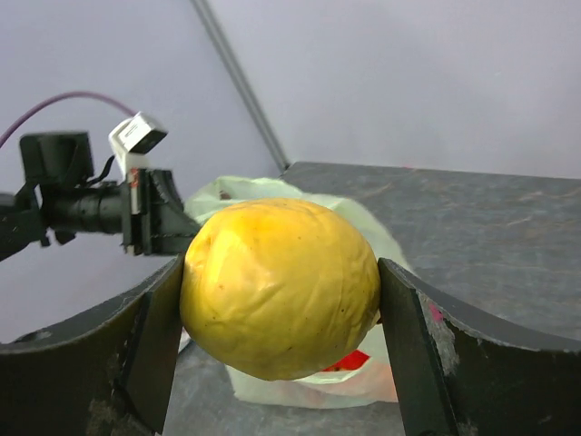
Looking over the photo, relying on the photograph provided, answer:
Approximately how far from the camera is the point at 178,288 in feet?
0.411

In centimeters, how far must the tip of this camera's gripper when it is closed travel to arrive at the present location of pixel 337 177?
76.0

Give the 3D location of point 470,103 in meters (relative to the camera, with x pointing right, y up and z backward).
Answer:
(0.316, 0.201, -0.611)

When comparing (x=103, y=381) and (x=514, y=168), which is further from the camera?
(x=514, y=168)

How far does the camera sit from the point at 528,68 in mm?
521

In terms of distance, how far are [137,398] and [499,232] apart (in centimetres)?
60.8

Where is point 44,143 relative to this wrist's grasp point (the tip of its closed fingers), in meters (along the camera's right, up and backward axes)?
(-0.256, 0.101, -0.222)

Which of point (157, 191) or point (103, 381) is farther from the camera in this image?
point (157, 191)

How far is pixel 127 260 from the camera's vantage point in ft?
2.721

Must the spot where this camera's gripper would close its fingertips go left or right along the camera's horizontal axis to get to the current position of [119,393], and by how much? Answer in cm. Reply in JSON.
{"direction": "left", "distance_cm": 3.7}

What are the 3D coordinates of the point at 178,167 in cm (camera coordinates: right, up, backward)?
(-27.4, 12.7, -87.9)

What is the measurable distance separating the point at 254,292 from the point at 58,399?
0.192 feet

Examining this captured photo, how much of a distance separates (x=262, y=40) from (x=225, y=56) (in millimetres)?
129

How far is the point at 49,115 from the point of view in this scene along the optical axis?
0.681 m

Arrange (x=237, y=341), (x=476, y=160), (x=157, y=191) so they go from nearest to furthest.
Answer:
(x=237, y=341) < (x=157, y=191) < (x=476, y=160)

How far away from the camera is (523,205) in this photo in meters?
0.585

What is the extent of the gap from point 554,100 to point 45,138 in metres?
0.681

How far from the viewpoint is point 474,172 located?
0.694 meters

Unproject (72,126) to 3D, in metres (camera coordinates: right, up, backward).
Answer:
(-0.438, 0.186, -0.710)

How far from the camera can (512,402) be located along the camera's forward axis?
60mm

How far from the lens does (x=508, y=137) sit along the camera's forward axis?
24.03 inches

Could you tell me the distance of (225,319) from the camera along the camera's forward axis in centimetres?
11.1

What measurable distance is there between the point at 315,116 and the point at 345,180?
0.176 metres

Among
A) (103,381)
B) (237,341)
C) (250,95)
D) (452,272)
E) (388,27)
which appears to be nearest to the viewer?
(103,381)

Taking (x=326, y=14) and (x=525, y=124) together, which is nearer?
(x=525, y=124)

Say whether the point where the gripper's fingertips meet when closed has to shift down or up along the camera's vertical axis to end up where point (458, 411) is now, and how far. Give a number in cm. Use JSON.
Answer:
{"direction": "down", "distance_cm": 2.1}

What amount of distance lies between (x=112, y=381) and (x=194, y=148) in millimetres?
871
